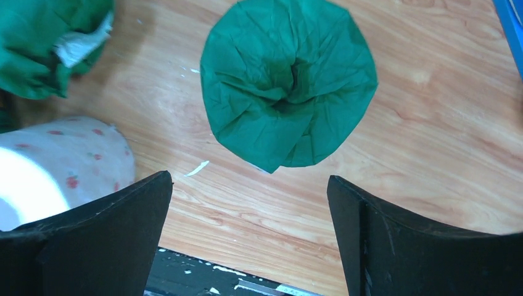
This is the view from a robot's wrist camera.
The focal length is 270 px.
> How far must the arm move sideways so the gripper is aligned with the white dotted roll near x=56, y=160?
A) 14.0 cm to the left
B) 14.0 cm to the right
A
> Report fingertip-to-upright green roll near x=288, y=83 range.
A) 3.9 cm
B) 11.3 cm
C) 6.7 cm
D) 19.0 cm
C
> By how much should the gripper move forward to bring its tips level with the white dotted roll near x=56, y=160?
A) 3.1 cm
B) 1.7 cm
A
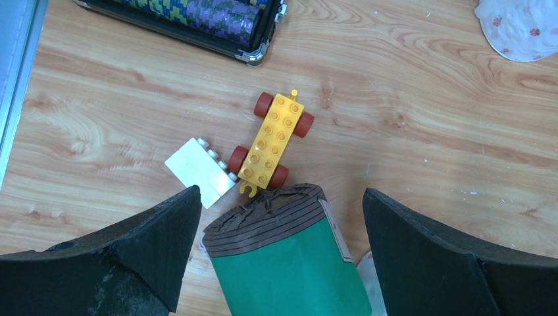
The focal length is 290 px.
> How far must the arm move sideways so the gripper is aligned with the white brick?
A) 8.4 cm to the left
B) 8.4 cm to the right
A
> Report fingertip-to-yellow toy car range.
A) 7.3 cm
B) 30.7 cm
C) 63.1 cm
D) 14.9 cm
D
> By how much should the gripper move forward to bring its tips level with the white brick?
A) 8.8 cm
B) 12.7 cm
A
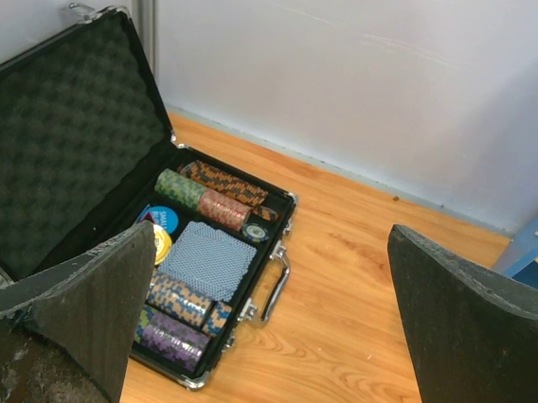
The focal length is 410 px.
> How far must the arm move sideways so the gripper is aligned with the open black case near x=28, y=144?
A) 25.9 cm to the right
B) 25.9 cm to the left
B
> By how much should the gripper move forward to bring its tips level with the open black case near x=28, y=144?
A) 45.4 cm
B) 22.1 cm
B
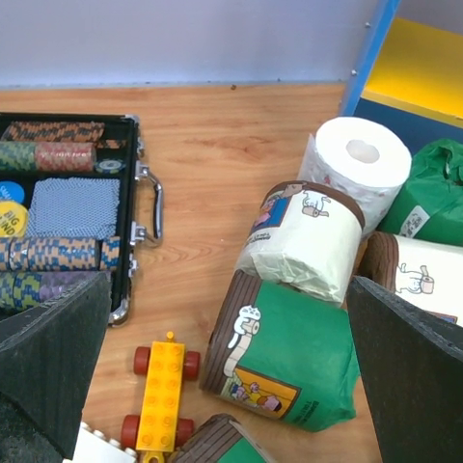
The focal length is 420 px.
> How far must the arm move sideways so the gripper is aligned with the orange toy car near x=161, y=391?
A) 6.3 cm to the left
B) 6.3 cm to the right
A
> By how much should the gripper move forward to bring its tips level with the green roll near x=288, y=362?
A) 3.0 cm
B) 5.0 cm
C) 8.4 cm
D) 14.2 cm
B
